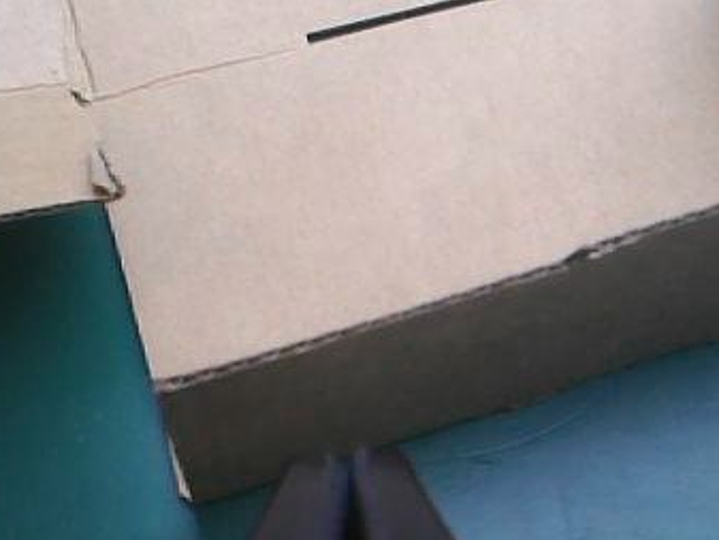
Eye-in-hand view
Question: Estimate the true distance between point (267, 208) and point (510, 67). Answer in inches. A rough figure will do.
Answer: Estimated: 3 in.

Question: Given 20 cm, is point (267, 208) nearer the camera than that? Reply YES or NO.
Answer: NO

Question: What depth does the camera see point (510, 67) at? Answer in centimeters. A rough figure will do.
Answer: 28 cm from the camera.

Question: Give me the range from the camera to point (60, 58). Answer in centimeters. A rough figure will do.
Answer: The depth is 26 cm.

